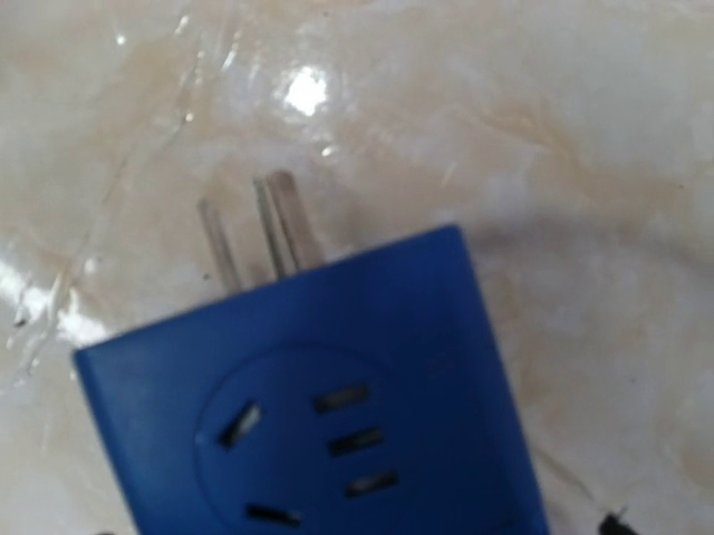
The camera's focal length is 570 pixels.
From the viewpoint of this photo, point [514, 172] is 133 millimetres away.
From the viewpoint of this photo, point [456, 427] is 75 millimetres away.
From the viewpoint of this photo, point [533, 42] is 132 millimetres away.
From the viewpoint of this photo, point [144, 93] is 132 millimetres away.
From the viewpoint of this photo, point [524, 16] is 132 millimetres away.
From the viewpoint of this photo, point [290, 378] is 74 millimetres away.
